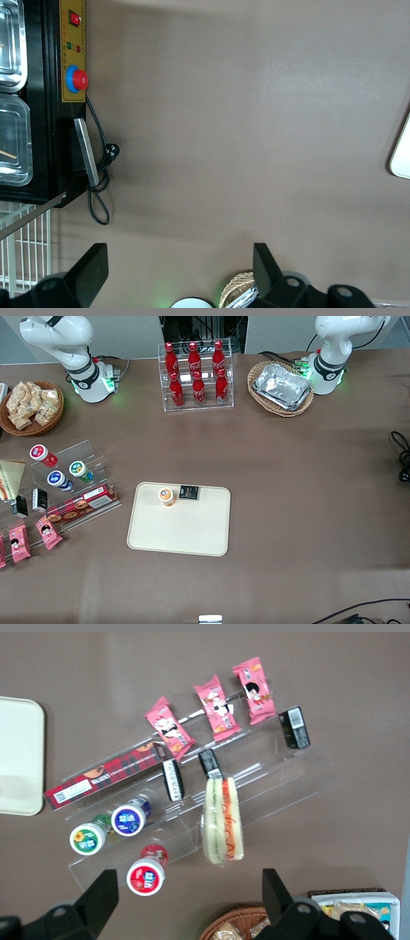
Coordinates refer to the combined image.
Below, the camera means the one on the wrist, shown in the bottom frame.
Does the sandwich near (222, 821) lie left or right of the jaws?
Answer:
Right
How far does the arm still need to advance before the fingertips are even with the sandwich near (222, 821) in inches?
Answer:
8.7 inches
